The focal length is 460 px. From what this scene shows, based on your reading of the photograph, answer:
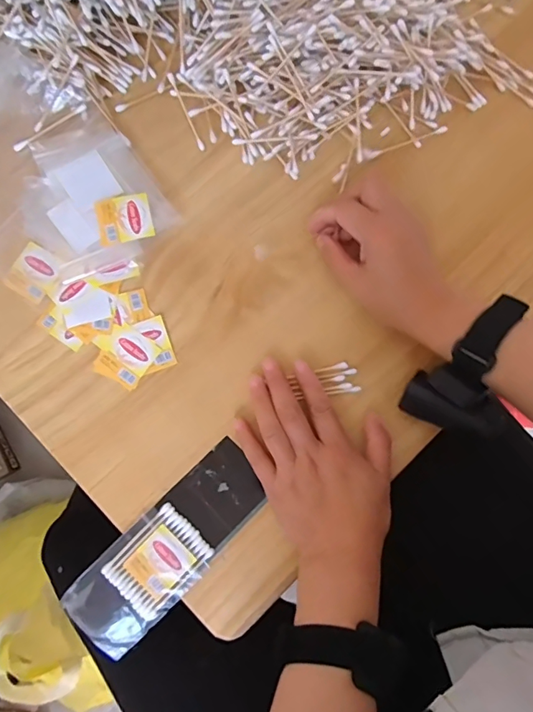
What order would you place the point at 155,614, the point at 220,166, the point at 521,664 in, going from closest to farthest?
the point at 521,664
the point at 155,614
the point at 220,166

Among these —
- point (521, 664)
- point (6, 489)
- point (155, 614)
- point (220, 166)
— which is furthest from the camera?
point (6, 489)

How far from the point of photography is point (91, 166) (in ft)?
1.258

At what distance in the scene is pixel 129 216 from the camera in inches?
14.78

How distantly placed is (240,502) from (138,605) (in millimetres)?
109

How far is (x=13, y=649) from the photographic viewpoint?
53.1 cm

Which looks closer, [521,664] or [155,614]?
[521,664]

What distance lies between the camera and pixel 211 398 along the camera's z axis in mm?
378

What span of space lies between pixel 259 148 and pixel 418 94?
145 mm

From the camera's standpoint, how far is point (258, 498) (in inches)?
14.45

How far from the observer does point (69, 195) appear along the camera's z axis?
1.238 ft

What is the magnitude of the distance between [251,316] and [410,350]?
13.2 cm

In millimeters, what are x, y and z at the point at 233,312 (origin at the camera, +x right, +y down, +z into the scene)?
(-27, -37, 386)

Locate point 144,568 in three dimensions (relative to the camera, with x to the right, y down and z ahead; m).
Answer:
(-0.095, 0.165, 0.357)

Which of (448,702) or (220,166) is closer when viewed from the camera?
(448,702)

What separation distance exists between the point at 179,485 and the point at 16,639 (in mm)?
361

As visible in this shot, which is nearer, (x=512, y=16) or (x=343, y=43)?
(x=343, y=43)

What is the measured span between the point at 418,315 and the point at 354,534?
6.51 inches

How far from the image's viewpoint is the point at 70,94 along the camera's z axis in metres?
0.401

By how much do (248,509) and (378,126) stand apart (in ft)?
1.133

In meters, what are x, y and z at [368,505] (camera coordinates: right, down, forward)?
(0.074, 0.108, 0.333)

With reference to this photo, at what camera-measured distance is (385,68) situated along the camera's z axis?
378 millimetres

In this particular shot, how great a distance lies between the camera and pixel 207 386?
379 millimetres
